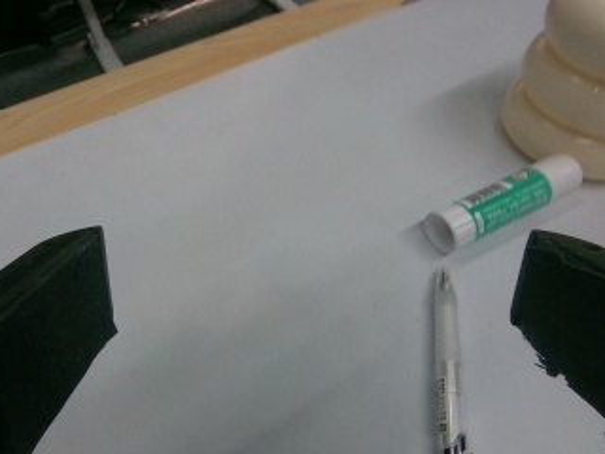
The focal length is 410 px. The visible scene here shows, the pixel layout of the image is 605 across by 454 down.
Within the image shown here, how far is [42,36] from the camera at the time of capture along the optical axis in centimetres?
142.4

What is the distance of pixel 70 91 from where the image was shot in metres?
0.372

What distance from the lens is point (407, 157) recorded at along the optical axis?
290mm

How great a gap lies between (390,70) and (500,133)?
4.14 inches

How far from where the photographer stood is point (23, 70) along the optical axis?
1454 millimetres

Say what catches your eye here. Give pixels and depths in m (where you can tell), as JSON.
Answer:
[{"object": "clear pen", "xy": [447, 364]}, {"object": "glue stick", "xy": [503, 201], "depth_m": 0.237}]

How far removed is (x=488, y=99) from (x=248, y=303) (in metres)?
0.249

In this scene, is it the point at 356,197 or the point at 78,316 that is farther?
the point at 356,197

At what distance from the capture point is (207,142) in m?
0.300

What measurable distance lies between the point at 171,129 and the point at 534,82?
247 mm

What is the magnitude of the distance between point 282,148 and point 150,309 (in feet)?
0.475

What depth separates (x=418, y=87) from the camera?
33.9cm

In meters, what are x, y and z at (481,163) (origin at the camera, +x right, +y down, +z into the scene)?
(0.120, -0.043, 0.287)

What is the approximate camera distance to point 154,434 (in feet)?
0.598

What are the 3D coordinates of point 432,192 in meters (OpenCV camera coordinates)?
(0.083, -0.023, 0.272)

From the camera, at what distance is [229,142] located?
300mm

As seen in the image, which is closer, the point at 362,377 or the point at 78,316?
the point at 78,316

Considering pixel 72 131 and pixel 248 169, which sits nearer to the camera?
pixel 248 169
